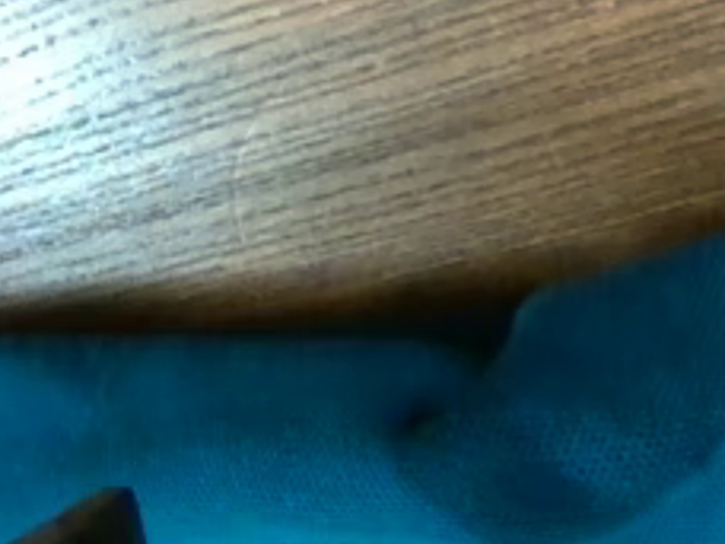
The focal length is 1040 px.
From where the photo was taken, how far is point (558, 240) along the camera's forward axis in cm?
16.0

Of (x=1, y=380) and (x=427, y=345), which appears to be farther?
(x=1, y=380)

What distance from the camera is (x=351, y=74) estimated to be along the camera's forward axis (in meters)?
0.16

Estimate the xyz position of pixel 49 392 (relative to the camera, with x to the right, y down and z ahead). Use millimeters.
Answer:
(-47, 18, 178)

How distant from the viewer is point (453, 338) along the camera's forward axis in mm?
171

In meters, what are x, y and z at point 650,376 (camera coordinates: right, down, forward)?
(0.037, 0.014, 0.131)

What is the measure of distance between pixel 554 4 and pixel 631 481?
0.226 ft

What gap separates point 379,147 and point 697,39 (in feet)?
0.17

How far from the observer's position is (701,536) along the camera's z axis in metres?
0.16

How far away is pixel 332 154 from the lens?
0.546 feet

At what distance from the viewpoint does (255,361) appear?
0.545 ft

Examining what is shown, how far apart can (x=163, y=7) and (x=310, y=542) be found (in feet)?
0.28

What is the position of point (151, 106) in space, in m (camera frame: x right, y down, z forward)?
(-0.033, -0.027, 0.173)

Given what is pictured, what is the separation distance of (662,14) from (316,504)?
8.6 cm

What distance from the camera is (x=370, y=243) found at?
6.68 inches

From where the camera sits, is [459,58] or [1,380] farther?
[1,380]

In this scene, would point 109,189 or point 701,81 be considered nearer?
point 701,81

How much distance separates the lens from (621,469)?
0.434 ft

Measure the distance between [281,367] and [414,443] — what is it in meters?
0.03

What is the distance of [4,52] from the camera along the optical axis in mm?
177
